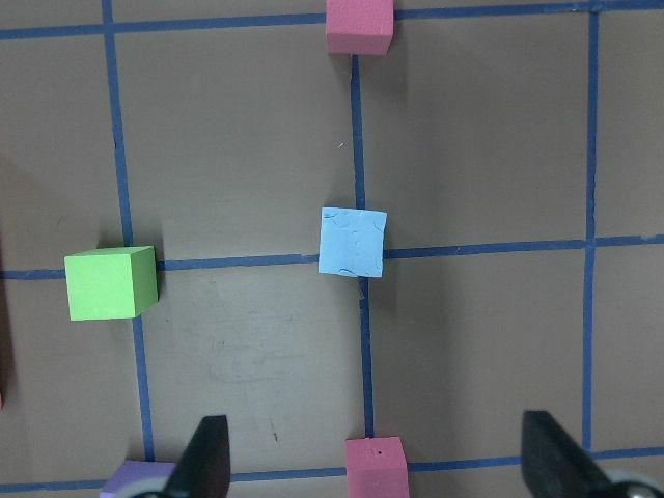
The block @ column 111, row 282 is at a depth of 43.8 cm.
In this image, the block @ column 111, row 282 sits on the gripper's left.
